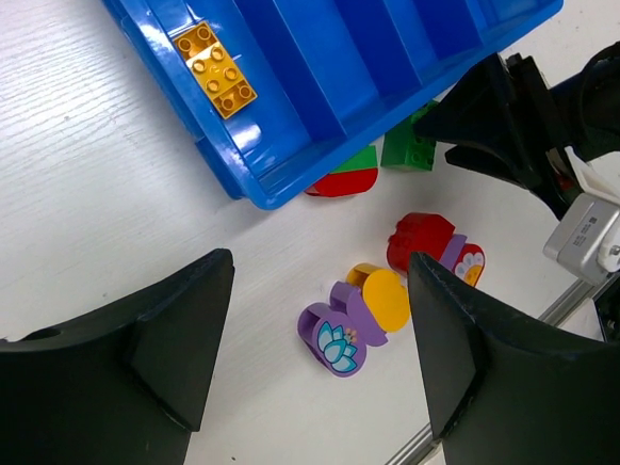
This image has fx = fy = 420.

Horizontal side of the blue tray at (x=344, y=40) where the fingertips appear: left
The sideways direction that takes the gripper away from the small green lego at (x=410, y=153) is left.
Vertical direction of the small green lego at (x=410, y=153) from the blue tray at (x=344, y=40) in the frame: down
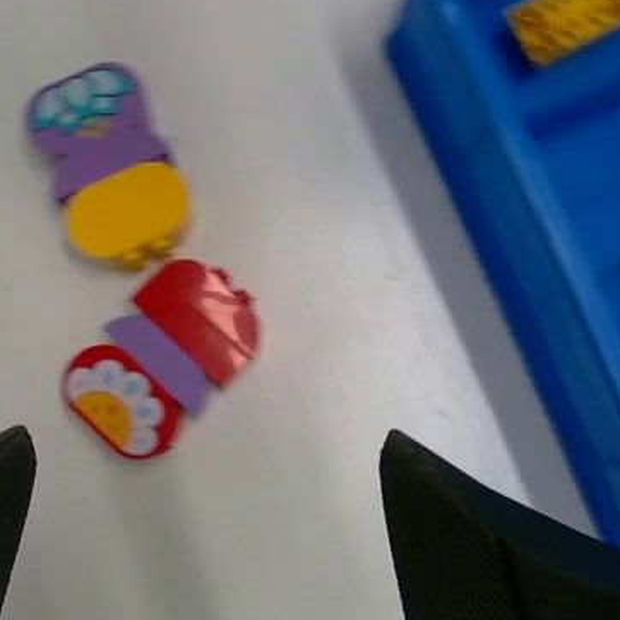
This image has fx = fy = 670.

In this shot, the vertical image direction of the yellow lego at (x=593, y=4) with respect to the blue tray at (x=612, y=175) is up.
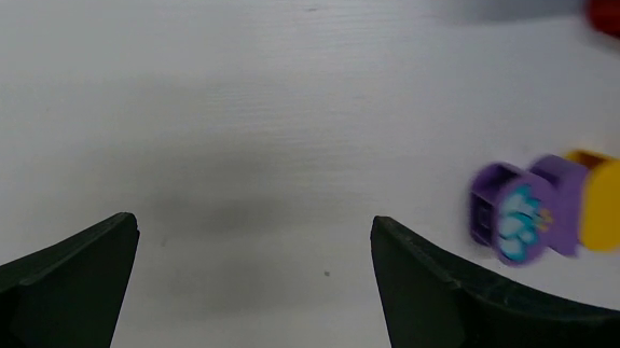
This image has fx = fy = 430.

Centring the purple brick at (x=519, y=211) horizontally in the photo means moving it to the left.
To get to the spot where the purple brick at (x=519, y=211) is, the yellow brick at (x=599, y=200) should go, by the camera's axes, 5.2 cm to the left, 0.7 cm down and 0.2 cm back.
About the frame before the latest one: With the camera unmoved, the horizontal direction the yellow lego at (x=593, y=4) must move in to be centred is left.
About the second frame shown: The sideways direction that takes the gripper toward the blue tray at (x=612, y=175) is right.
